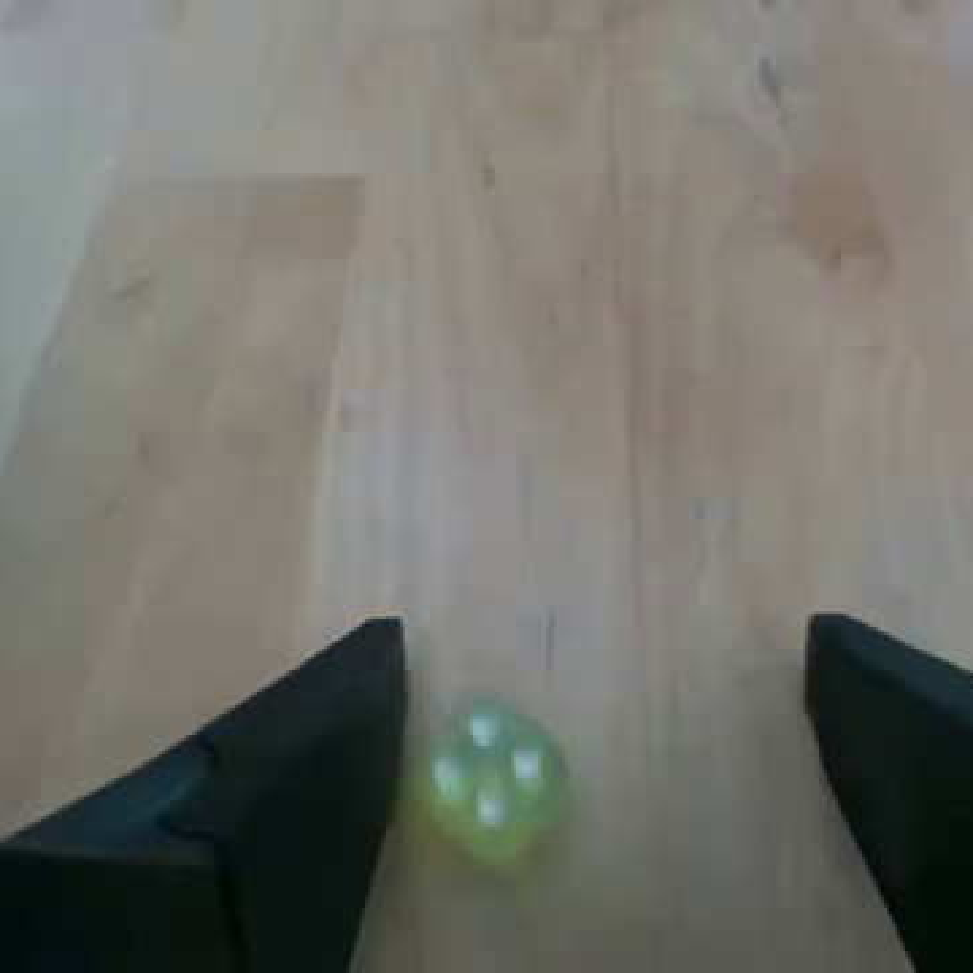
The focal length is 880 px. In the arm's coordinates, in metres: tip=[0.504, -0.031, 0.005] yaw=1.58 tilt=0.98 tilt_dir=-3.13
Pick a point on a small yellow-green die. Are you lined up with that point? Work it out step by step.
Small yellow-green die: pixel (498, 785)
Spot straight below the gripper: (603, 656)
Error right in the image ≈ -0.012 m
Error up in the image ≈ -0.020 m
Image right, in the arm's axes = (cos(yaw), sin(yaw)) = (cos(1.58), sin(1.58)) = (-0.009, 1.000)
Image up, in the arm's axes = (-sin(yaw), cos(yaw)) = (-1.000, -0.009)
Move = error right · image right + error up · image up = -0.012 · (-0.009, 1.000) + (-0.020) · (-1.000, -0.009) = (0.020, -0.012) m
Goal = tip + move = (0.504, -0.031) + (0.020, -0.012) = (0.524, -0.043) m
Length of the move = √(0.020² + (-0.012)²) = 0.023 m
Lined up (within 0.02 m)? 0.023 ≥ 0.02, so no
